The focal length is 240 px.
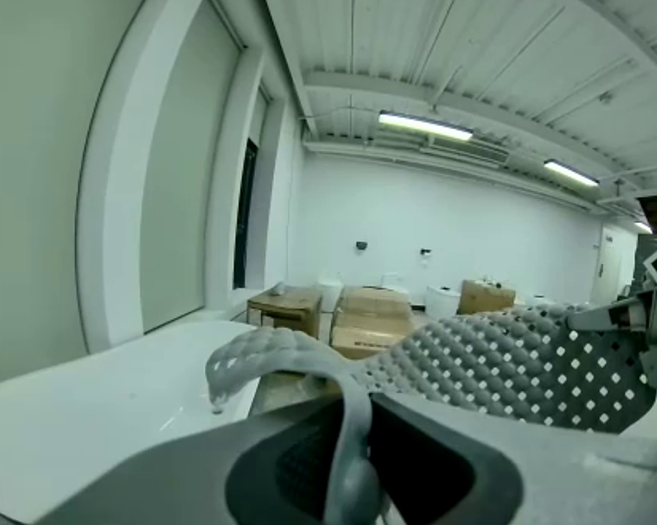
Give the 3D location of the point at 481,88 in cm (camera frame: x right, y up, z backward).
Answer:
(146.8, 178.7, -183.6)

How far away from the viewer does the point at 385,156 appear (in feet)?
10.874

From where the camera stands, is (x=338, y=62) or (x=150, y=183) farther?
(x=338, y=62)

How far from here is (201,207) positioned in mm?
1586

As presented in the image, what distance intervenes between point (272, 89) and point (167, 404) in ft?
8.933

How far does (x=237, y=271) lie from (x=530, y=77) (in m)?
3.436

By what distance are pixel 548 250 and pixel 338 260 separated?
152.70 inches

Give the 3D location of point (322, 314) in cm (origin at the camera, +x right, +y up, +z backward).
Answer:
(-9.3, -70.3, -322.4)

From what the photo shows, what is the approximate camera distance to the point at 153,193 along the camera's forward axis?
3.701 feet

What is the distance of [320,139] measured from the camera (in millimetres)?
3526

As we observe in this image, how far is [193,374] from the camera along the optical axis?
1.076 m

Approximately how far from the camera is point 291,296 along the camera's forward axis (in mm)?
1909

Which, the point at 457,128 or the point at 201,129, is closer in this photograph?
the point at 201,129

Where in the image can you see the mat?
(517, 368)

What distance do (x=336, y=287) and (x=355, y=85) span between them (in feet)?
7.889

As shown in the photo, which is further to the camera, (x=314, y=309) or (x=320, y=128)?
(x=320, y=128)

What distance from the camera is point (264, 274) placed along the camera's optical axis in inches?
98.72

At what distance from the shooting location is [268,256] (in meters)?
2.545
